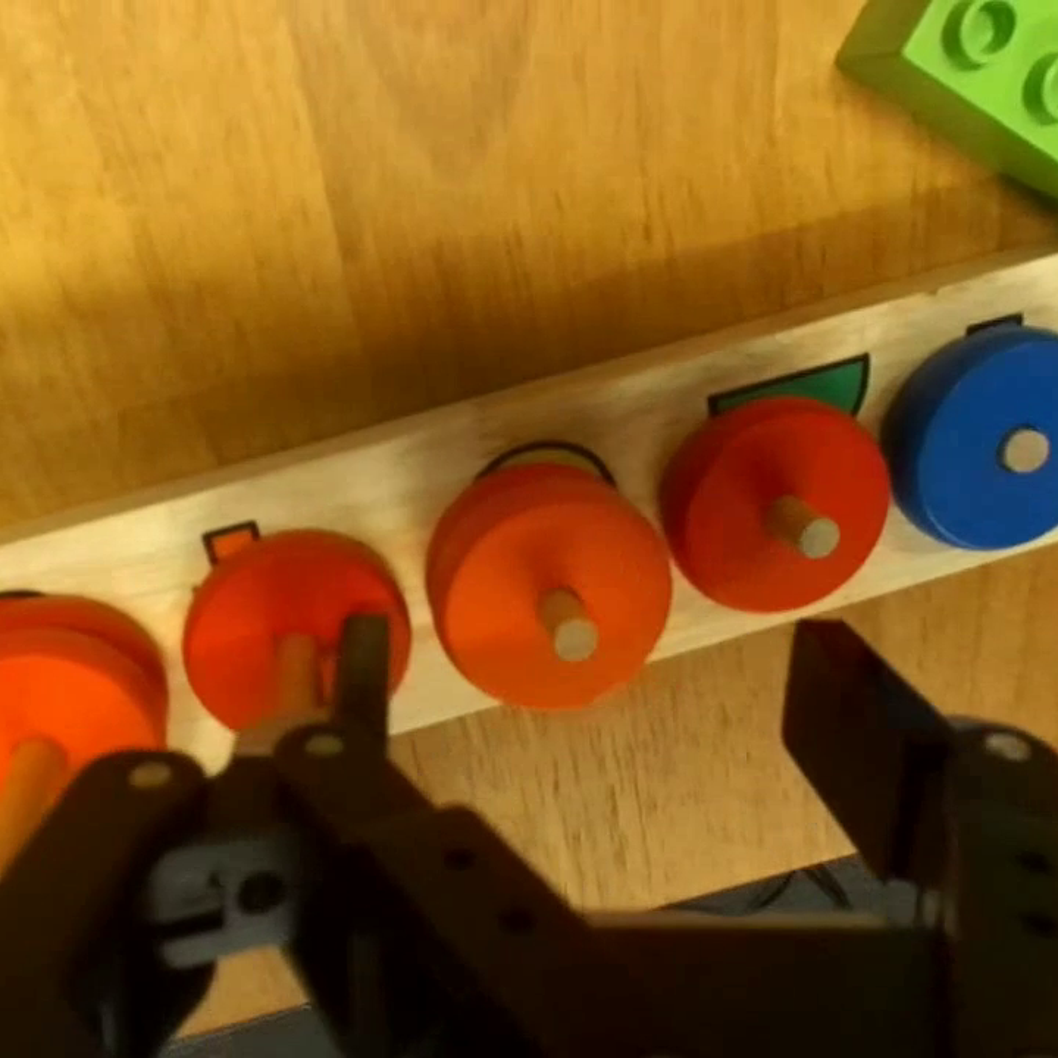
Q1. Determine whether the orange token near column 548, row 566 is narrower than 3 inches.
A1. yes

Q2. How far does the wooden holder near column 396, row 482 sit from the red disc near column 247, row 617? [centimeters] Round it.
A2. 3 centimeters

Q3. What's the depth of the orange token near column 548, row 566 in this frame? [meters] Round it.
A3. 0.16 meters

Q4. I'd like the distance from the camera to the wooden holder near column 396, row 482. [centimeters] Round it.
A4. 17 centimeters

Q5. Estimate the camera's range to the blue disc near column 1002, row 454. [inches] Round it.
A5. 7 inches

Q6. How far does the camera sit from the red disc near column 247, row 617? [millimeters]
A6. 166 millimeters

